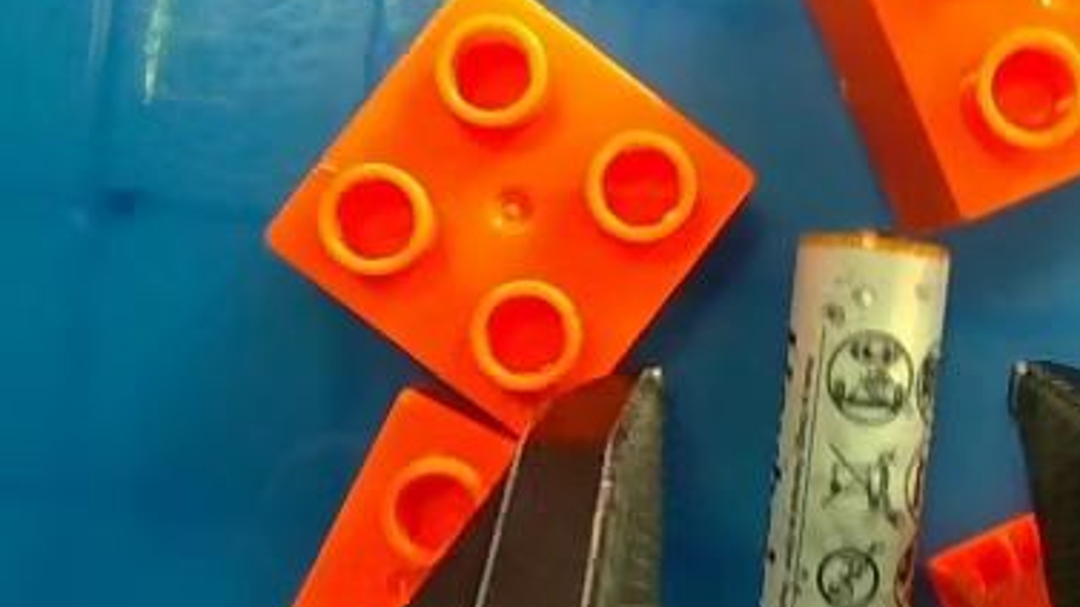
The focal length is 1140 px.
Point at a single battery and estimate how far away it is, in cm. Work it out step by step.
Pixel: (852, 502)
Opposite edges: (771, 497), (919, 514)
Apparent span = √((919 − 771)² + (514 − 497)²) = 149 px
True span ≈ 1.3 cm
Depth = focal length × true span ÷ apparent span = 1140 × 1.3 ÷ 149 = 9.9 cm
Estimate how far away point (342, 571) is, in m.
0.105
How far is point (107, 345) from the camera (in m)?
0.110
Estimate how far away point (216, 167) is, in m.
0.110
